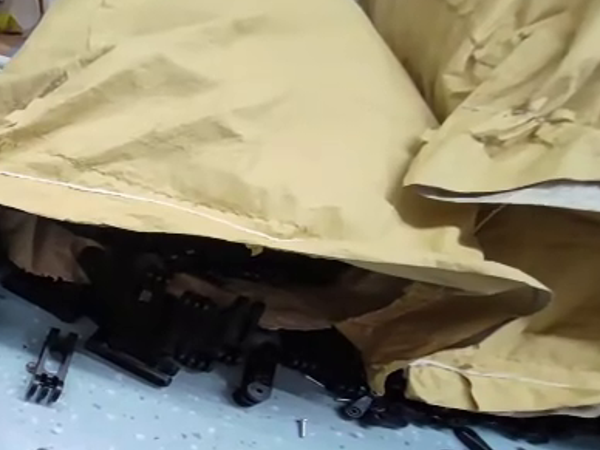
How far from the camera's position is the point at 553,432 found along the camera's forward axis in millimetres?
545

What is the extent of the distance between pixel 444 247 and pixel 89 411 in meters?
0.268

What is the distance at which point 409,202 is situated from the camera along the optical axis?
409mm

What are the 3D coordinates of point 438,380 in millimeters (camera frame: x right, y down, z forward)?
(104, 164, 455)

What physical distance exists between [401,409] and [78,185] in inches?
14.34

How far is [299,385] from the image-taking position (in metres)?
0.425

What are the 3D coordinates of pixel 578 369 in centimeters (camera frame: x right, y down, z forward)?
(21.7, 16.8, 54.0)

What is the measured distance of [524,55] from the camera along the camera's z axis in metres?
0.467

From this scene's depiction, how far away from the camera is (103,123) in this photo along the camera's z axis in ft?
0.971

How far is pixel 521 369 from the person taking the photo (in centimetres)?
52.3

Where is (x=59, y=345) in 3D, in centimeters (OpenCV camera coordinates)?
(-15.8, 10.9, 31.3)

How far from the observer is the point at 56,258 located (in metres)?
0.370

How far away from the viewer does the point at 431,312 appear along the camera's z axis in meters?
0.425

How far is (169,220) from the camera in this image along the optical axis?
0.269 m
